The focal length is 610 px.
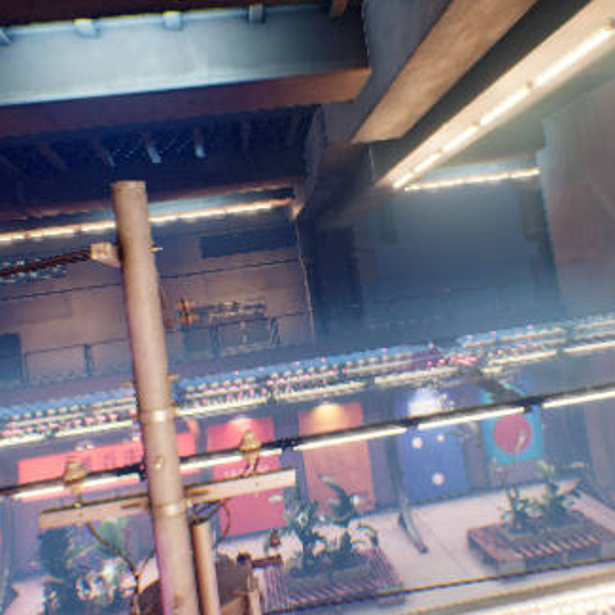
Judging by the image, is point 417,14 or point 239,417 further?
point 239,417

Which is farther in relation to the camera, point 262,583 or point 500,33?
point 262,583

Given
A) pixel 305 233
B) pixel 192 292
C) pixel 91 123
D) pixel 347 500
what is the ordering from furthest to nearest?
pixel 192 292
pixel 305 233
pixel 347 500
pixel 91 123

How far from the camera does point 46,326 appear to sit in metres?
43.5

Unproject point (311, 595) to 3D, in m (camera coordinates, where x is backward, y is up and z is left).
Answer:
(-18.09, -8.13, -0.10)

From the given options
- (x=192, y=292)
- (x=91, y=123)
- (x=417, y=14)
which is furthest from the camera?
(x=192, y=292)

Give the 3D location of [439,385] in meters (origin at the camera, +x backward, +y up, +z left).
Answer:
(-25.60, -3.12, -5.49)

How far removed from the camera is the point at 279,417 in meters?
24.8

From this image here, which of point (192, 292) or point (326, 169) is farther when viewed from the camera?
point (192, 292)

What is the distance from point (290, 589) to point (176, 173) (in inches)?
596

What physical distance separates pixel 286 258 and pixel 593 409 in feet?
83.1

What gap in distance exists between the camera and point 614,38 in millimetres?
9177

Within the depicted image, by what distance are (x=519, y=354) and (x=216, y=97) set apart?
948 centimetres

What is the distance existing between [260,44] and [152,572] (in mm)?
18735

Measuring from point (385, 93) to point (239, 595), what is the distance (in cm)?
1038

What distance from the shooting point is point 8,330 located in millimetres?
43158

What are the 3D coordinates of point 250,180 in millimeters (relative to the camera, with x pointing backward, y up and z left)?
(-23842, 5132, 2276)

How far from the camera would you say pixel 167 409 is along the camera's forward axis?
364 centimetres

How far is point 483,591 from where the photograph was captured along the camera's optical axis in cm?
1822

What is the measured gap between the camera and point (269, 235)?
151 ft

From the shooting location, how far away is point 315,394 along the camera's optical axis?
1440 cm

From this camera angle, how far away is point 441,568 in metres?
19.9

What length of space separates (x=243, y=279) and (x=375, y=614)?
3038cm
